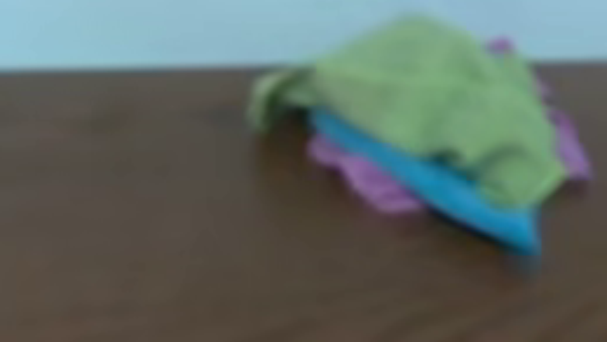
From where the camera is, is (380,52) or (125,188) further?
(380,52)

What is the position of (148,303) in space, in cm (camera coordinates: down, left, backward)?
(6.9, 8.1, -41.3)

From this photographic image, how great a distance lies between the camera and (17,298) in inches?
16.09

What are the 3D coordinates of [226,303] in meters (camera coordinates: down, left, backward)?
(0.069, 0.041, -0.418)

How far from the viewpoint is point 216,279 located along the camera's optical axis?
43.3cm

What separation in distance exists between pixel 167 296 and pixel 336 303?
91 mm

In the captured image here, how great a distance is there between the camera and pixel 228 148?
543mm

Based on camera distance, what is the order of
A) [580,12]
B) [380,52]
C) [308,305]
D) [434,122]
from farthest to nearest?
[580,12], [380,52], [434,122], [308,305]

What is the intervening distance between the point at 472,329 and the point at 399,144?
0.132 meters

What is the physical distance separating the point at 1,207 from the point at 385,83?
0.835 feet

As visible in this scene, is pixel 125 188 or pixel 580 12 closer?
pixel 125 188

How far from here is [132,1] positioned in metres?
0.627

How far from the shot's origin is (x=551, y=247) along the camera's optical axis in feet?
1.583

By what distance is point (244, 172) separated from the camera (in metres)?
0.523

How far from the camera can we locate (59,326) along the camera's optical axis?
0.394m

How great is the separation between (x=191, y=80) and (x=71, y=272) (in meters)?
0.238

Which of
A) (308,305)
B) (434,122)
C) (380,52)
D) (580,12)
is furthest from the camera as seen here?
(580,12)

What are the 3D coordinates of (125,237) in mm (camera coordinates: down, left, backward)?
(38, 104, -455)

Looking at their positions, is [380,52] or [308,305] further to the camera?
[380,52]

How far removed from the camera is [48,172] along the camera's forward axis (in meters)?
0.501

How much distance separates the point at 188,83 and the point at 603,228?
331 millimetres

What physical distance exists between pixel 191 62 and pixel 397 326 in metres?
0.342

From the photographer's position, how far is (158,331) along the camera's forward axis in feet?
1.307
